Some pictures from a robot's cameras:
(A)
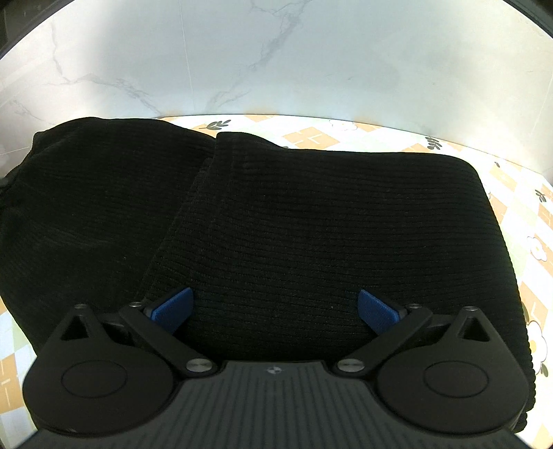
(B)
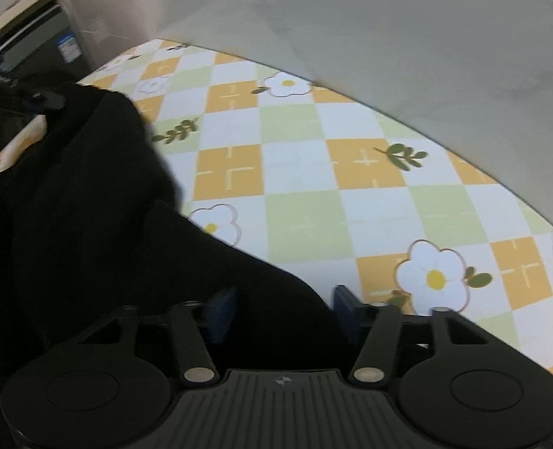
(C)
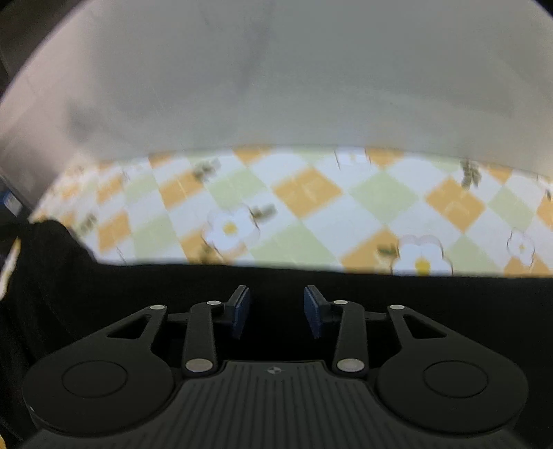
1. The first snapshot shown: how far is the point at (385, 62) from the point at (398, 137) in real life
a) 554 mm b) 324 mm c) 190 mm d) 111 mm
d
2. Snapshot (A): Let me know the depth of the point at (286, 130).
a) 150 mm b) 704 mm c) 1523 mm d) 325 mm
d
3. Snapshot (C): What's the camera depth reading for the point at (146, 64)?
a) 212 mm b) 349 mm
a
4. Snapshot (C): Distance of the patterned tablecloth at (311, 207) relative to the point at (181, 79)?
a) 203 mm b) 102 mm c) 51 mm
a
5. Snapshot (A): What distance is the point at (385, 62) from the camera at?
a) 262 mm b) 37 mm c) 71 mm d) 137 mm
a
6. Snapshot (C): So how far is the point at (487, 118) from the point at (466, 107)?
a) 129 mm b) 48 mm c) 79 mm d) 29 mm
d
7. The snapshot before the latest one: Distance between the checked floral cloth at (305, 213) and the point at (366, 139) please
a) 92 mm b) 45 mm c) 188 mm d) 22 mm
a
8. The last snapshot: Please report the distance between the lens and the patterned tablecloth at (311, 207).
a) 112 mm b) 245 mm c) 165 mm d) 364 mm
b
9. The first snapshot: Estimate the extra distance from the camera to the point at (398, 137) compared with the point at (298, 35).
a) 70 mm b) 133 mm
a
